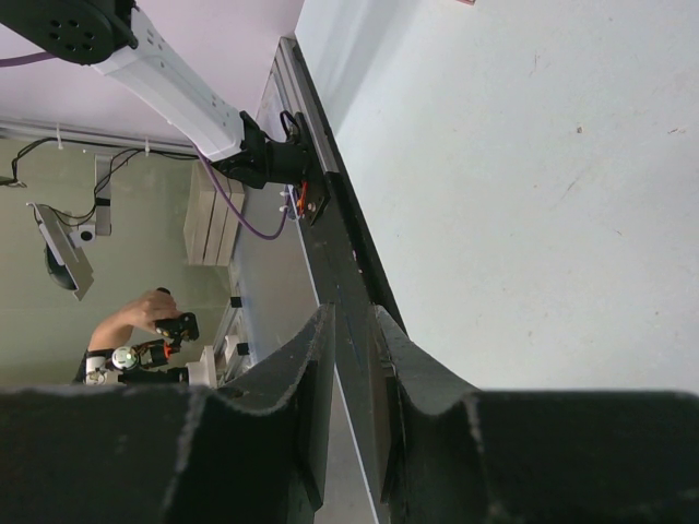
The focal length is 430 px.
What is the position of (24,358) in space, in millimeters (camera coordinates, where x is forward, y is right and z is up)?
(1252, -979, -277)

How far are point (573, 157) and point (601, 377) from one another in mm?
144

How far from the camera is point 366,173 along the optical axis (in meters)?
0.526

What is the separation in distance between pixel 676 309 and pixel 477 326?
0.150 metres

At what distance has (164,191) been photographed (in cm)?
121.8

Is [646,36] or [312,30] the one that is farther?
[312,30]

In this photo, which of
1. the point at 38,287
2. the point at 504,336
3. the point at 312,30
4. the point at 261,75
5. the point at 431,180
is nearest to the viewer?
the point at 504,336

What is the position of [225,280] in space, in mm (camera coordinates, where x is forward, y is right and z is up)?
(1310, -396, -45)

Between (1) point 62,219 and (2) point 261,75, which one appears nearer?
(2) point 261,75

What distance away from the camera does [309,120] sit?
0.668 meters

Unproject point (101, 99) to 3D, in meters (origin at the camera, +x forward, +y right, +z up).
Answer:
(0.841, -0.505, 0.329)

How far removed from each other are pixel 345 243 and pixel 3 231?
1.040 metres

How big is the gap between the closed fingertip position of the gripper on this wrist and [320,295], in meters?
0.475

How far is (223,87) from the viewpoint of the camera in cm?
85.7

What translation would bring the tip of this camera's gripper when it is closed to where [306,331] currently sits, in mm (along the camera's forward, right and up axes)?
(-35, -12, -1)

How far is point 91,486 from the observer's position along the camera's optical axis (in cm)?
2.9

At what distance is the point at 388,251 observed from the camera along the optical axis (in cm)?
48.1

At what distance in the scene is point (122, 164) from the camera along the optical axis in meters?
0.984

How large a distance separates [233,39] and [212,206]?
385mm

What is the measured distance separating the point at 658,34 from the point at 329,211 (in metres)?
0.416

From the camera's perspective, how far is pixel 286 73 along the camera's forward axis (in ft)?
2.535

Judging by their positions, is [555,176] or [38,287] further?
[38,287]

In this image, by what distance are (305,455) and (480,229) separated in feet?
1.023

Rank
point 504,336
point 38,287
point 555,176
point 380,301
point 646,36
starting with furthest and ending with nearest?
point 38,287, point 380,301, point 504,336, point 555,176, point 646,36

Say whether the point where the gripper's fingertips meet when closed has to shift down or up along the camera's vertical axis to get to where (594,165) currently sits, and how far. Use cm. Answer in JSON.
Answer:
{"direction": "up", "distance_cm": 8.1}

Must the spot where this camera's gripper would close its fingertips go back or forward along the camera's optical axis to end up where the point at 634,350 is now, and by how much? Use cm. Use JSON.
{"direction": "forward", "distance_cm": 9.9}

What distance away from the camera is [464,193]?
1.228 feet
